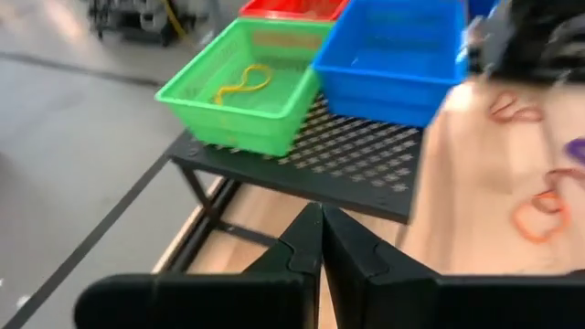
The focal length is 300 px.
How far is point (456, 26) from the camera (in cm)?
26.5
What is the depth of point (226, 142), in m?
0.257
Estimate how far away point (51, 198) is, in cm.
156.4
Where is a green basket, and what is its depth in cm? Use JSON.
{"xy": [252, 123], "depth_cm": 21.8}
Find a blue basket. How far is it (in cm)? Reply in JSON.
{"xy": [390, 62], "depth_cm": 32.3}
